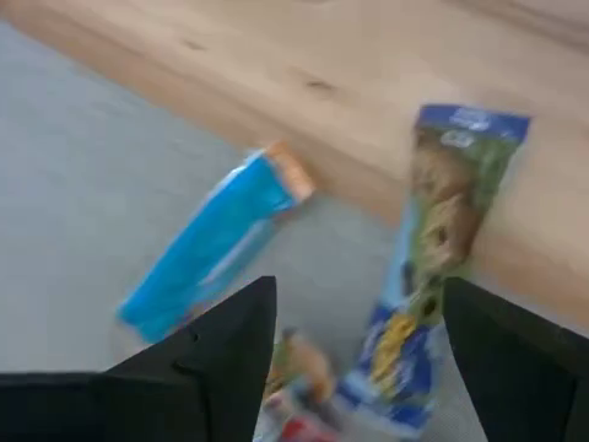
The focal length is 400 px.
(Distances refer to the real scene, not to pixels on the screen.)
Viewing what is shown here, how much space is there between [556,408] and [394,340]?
102 mm

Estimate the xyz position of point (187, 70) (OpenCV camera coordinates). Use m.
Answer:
(-0.058, -0.082, 0.222)

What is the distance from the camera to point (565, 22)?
152 mm

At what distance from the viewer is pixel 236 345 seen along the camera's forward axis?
0.073 meters

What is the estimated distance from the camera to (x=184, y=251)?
0.645 feet

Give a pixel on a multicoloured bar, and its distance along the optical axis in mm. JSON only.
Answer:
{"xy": [438, 265], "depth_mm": 157}

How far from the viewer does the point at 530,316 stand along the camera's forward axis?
0.077m

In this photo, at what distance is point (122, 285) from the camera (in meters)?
0.239

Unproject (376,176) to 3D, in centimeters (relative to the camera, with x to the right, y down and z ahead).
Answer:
(3.8, -2.1, 18.2)

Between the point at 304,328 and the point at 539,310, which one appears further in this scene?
the point at 304,328

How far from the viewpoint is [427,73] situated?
17.3 cm

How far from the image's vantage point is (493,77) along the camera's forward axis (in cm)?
16.3

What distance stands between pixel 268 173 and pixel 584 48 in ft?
0.458

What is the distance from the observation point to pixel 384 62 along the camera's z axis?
0.180 m

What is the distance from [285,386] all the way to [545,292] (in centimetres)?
11.8

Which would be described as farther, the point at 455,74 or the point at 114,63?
the point at 114,63

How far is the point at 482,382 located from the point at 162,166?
0.196m

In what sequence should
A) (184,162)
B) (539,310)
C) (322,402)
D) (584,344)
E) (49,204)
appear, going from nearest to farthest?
(584,344) → (539,310) → (322,402) → (184,162) → (49,204)

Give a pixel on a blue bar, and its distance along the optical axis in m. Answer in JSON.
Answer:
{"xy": [214, 243], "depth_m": 0.195}
